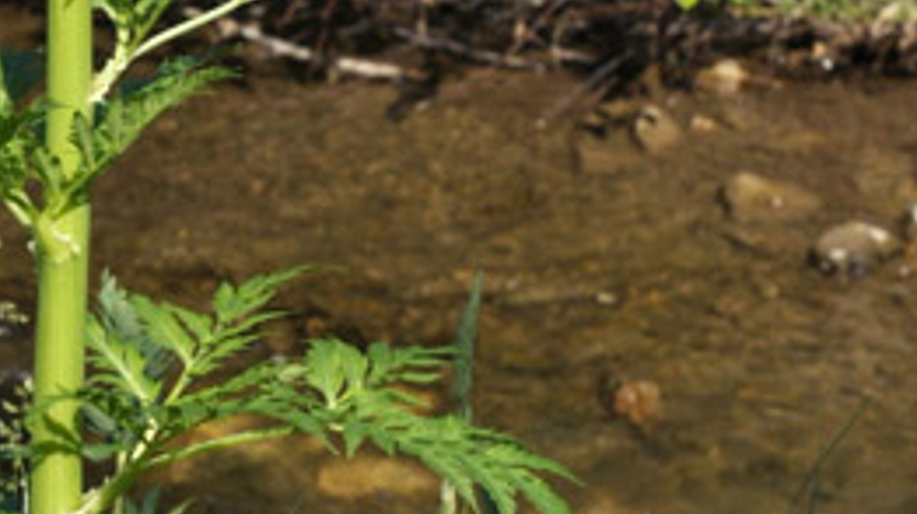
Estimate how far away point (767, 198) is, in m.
6.602
